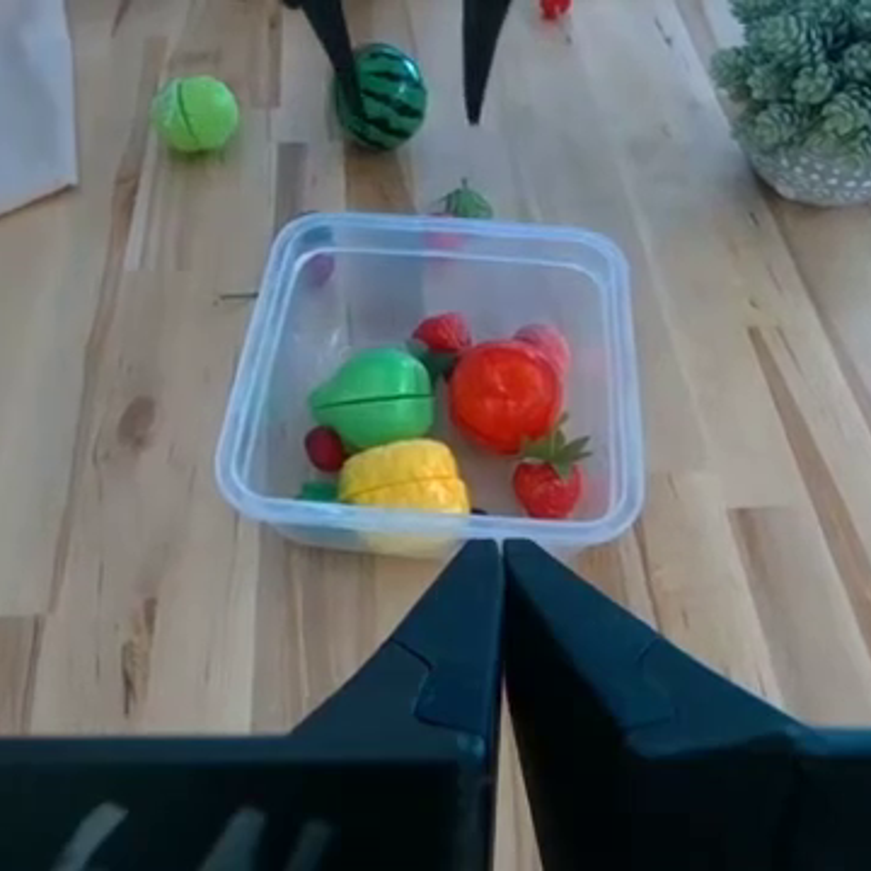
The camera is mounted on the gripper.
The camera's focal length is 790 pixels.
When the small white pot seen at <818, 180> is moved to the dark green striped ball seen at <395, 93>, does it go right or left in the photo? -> Left.
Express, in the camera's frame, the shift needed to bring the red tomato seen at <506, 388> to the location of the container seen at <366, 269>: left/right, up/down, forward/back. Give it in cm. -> Left: 6.8 cm / up: 6.3 cm / forward: 3.9 cm.
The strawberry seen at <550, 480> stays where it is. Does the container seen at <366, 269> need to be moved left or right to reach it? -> Right.
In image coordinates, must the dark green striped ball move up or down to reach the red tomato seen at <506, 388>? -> Down.
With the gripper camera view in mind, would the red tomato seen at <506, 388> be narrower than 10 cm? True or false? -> True.
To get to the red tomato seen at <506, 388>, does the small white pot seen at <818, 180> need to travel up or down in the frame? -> Down.
